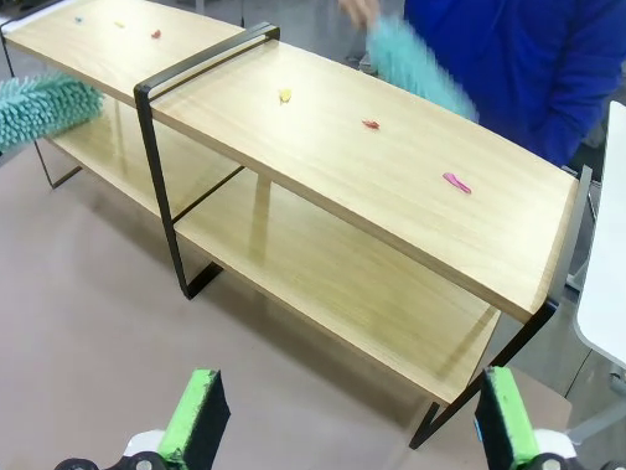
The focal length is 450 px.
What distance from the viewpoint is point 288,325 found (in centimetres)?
65.0

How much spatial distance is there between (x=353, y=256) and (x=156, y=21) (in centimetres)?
42.6

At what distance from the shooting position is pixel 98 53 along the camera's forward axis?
1.603 feet

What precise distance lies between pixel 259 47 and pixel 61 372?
1.717 ft

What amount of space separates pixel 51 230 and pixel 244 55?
0.51m

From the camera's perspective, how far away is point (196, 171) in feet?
2.03

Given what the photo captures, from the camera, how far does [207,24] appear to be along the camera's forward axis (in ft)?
1.81

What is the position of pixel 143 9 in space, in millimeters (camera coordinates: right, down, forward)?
(-260, -345, 588)

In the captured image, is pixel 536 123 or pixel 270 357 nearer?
pixel 270 357

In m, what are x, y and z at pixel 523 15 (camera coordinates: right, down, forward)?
(0.317, -0.342, 0.575)

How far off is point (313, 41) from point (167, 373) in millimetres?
2866

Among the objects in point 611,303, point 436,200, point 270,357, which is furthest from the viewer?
point 611,303

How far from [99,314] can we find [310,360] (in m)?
0.33

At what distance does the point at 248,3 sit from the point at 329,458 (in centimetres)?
370.2

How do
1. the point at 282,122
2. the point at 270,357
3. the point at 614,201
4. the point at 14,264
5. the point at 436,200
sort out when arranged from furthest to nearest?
the point at 614,201 → the point at 14,264 → the point at 270,357 → the point at 282,122 → the point at 436,200

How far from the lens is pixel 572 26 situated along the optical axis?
54.8cm

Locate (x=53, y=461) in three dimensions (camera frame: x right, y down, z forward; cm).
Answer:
(-35.4, 29.8, 47.5)

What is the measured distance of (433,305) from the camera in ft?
1.63

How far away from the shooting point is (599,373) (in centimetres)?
152.2

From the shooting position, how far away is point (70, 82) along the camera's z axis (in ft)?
2.01

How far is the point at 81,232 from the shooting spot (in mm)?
733

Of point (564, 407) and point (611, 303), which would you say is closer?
point (564, 407)

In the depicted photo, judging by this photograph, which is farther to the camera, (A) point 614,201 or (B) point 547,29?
(A) point 614,201
